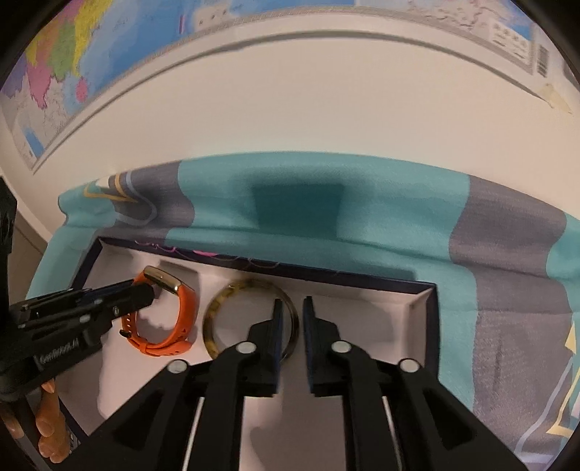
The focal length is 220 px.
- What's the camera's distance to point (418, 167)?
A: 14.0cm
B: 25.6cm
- A
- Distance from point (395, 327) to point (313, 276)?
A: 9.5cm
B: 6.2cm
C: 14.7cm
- B
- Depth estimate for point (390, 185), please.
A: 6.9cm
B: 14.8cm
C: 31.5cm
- B
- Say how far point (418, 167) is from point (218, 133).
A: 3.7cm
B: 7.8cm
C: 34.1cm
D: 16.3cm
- D
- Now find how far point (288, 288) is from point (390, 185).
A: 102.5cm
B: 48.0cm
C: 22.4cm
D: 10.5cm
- D
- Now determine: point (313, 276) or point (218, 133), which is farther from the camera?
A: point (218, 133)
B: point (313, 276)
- A
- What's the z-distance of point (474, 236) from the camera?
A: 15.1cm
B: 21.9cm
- A
